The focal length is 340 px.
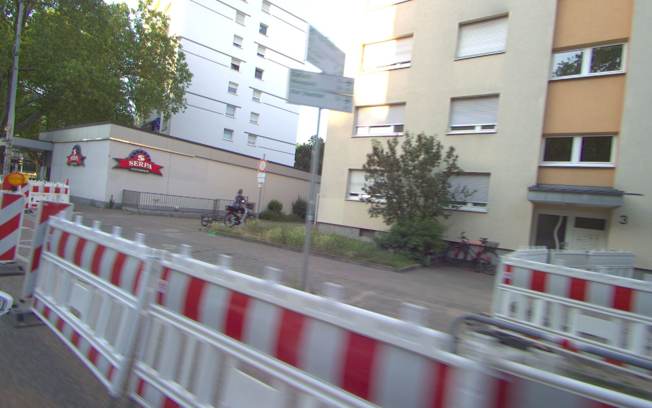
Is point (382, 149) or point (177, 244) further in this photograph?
point (382, 149)

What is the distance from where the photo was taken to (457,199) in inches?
493

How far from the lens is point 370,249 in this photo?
450 inches

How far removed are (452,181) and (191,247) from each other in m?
9.49

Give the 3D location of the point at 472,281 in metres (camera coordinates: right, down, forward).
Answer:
(3.89, 1.76, 8.99)

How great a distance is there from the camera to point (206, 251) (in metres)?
9.03

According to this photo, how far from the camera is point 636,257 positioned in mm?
9569

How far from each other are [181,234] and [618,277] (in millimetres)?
13900

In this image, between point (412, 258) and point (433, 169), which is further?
point (433, 169)

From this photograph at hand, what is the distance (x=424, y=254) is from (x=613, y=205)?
5.18 meters

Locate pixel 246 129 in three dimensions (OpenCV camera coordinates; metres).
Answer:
(-10.30, -10.17, 42.37)

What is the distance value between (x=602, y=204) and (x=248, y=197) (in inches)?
835

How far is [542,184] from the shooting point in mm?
11296

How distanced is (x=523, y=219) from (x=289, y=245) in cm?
791

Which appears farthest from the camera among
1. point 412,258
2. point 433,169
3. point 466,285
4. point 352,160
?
point 352,160

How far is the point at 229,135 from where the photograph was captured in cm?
4146

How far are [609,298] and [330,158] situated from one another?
12.9 meters

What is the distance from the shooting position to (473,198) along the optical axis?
487 inches

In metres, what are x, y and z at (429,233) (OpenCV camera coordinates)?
(3.20, 0.60, 10.57)

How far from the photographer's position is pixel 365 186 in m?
12.4

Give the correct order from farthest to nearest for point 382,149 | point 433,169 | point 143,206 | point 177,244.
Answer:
point 143,206 > point 433,169 > point 382,149 > point 177,244

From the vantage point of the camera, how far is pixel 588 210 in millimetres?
10687

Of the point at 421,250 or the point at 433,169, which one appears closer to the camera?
the point at 421,250
